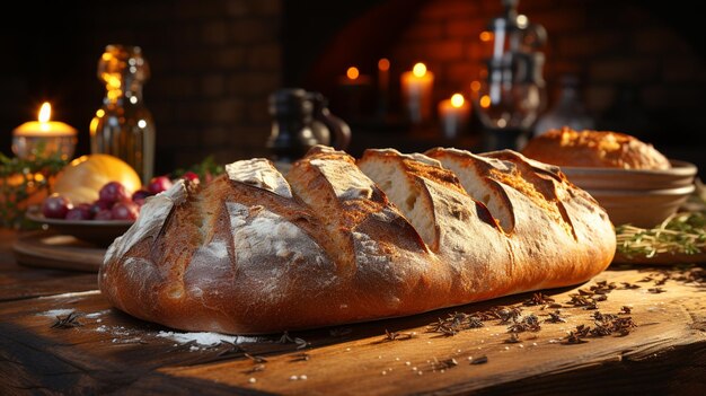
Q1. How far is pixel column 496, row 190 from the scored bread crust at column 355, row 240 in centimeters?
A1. 17.7cm

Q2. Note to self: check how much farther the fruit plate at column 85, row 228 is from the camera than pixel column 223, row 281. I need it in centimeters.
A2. 29.2cm

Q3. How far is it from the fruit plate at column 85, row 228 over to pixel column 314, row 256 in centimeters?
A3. 34.9cm

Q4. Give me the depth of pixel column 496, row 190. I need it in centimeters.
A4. 116.0cm

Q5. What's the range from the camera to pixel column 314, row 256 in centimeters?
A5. 101.2cm

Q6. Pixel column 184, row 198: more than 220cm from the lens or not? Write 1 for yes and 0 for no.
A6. 0

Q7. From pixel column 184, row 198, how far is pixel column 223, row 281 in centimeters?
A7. 11.7cm

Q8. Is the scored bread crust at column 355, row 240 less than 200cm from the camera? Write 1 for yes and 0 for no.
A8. 1

